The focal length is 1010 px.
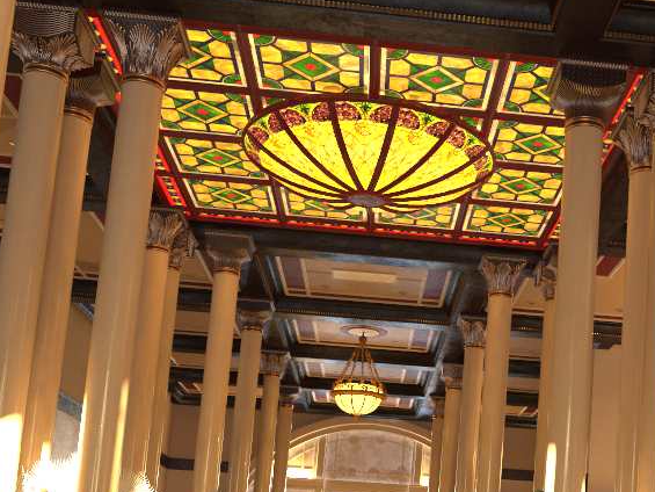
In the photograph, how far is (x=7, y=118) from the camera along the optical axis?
12.8 m

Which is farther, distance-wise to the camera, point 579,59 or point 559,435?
point 579,59

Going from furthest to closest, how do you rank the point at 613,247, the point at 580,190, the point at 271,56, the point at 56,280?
the point at 613,247, the point at 271,56, the point at 56,280, the point at 580,190

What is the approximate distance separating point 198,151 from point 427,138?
123 inches

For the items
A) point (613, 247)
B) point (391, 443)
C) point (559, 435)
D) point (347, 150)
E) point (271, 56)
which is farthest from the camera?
point (391, 443)

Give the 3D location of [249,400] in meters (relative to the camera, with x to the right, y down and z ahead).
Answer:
(-1.33, 2.67, 17.66)

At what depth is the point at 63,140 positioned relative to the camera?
10.2 meters

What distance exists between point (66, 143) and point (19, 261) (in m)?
1.62

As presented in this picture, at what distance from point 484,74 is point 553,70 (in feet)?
3.42

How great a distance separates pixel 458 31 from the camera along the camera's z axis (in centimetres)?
915

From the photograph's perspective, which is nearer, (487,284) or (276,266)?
(487,284)

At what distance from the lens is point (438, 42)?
368 inches

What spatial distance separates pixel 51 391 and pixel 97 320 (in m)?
1.16

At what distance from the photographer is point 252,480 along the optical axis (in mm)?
29620

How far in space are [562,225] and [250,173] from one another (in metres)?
5.43

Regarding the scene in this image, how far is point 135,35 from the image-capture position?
9.49 m

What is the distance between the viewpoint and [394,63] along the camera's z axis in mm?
10389

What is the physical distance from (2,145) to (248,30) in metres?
4.80

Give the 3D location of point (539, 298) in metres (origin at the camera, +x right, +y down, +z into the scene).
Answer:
(3.71, 0.88, 17.61)

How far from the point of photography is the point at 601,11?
28.1 ft

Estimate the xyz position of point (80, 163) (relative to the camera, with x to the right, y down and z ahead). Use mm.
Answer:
(-2294, -723, 10221)

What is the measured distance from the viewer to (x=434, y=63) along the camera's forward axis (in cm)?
1029

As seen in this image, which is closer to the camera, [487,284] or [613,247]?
[613,247]
